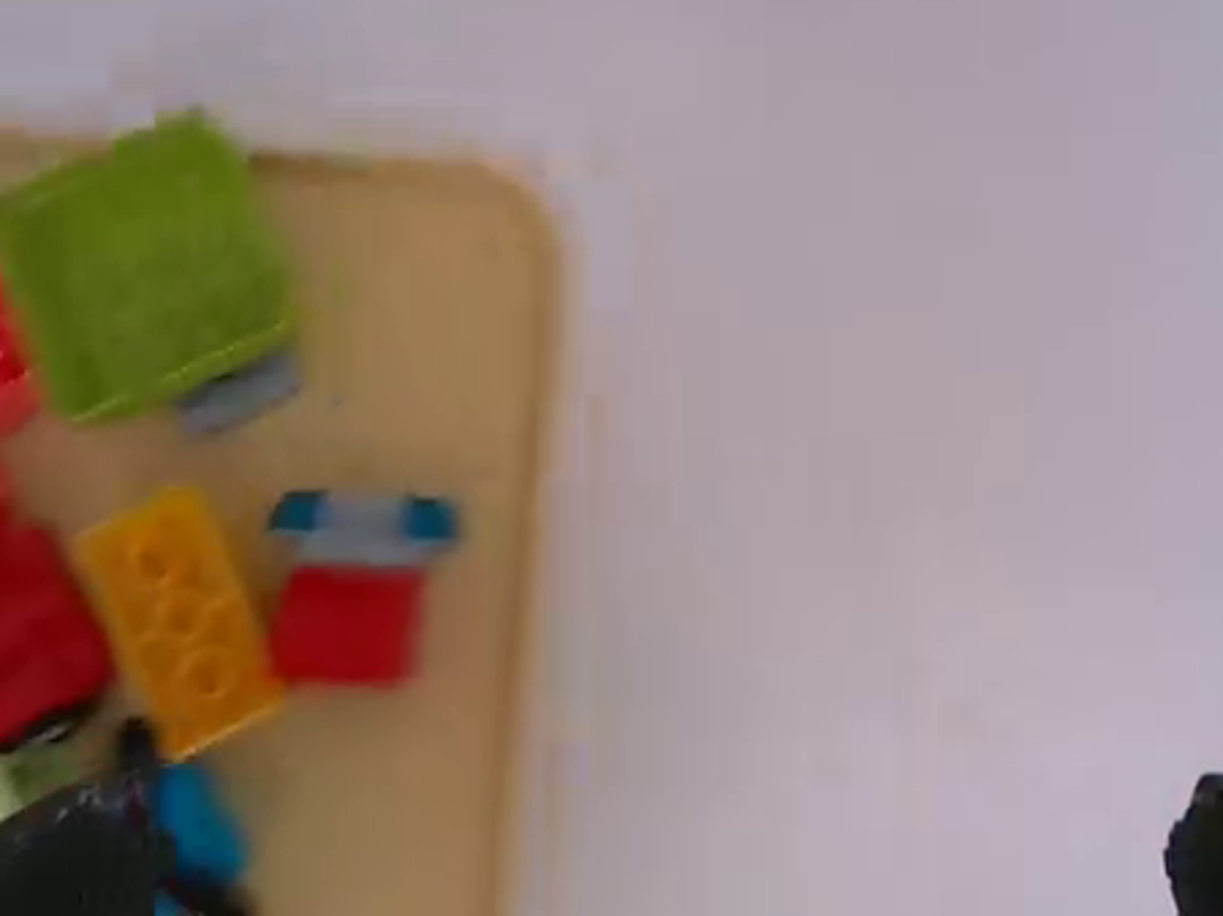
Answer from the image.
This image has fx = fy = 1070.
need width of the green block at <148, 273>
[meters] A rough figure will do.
About 0.07 m
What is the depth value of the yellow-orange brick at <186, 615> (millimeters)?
About 272 mm
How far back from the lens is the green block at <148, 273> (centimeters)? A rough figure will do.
About 29 cm
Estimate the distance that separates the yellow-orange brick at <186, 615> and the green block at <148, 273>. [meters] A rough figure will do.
About 0.09 m
